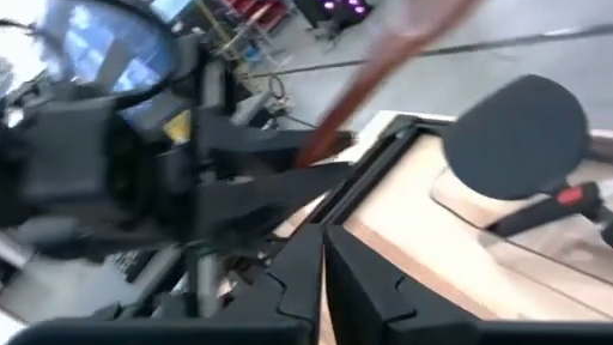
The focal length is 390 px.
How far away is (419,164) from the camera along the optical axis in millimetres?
622

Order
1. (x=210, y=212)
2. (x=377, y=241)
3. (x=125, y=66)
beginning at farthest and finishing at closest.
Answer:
(x=125, y=66), (x=377, y=241), (x=210, y=212)

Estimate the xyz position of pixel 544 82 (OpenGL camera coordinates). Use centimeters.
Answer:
(22.4, 8.5, -37.6)

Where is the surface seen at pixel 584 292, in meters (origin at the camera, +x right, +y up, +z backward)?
(0.240, -0.104, -0.345)

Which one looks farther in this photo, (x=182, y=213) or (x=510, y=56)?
(x=510, y=56)

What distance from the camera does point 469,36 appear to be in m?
2.767

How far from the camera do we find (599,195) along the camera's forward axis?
325 mm

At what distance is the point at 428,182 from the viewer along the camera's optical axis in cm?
58.0

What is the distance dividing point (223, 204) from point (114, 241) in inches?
2.97

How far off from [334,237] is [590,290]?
14.07 inches

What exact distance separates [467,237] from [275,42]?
5120 mm

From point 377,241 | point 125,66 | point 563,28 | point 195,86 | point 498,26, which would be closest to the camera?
point 195,86

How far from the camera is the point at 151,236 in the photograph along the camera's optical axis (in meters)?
0.205

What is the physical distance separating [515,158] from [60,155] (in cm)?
36.7

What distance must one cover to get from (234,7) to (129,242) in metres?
4.978

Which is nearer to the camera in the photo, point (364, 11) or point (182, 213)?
point (182, 213)

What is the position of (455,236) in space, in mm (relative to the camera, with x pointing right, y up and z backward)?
(179, -78, -478)

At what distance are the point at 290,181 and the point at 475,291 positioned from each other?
1.012ft

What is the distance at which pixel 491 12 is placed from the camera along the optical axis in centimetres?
278.6

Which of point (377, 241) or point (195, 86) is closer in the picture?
point (195, 86)

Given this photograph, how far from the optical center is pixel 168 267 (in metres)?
0.852

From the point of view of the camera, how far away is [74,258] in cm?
23.1

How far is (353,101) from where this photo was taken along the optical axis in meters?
0.140
